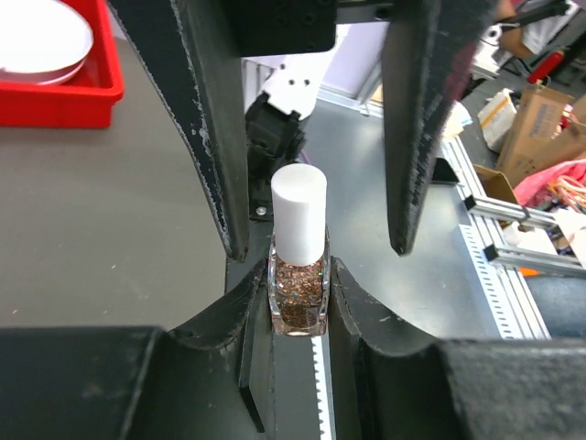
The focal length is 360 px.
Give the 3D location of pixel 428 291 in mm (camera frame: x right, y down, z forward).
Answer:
(217, 119, 593)

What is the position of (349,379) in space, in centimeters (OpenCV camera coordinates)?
(1.0, 3.1, 7.0)

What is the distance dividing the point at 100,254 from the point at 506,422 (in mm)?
469

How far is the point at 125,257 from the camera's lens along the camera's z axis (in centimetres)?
43.3

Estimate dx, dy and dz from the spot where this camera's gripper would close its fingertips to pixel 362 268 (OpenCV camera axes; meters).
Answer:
(0.101, 0.056, 0.415)

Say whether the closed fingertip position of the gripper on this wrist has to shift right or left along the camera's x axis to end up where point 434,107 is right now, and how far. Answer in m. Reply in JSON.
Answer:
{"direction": "right", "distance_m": 0.033}

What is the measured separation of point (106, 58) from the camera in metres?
0.509

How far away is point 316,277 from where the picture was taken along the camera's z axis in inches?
4.60

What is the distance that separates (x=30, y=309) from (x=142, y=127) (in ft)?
0.997

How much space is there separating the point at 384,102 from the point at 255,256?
0.400m

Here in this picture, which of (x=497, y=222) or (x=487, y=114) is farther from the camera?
(x=487, y=114)

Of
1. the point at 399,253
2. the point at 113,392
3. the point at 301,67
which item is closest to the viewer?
the point at 113,392

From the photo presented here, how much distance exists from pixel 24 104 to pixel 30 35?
0.138m

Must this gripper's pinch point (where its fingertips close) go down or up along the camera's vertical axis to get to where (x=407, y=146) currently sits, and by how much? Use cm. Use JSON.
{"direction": "up", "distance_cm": 3.9}

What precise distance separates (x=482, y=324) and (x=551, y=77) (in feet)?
16.414

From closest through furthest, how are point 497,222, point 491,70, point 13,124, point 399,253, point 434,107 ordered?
point 434,107
point 399,253
point 13,124
point 497,222
point 491,70

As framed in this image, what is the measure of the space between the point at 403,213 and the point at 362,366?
0.198 feet

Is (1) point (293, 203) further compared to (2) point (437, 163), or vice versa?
(2) point (437, 163)

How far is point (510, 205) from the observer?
2.626 ft

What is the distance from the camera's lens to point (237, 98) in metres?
0.124

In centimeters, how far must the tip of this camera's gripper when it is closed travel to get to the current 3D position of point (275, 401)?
31.1

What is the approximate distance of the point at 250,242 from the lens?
1.676 feet

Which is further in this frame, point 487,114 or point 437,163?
point 487,114

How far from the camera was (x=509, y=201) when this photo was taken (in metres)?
1.502

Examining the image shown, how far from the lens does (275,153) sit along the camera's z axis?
492 mm

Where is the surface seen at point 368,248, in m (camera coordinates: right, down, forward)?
(0.117, 0.047, 0.593)

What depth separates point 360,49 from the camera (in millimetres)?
755
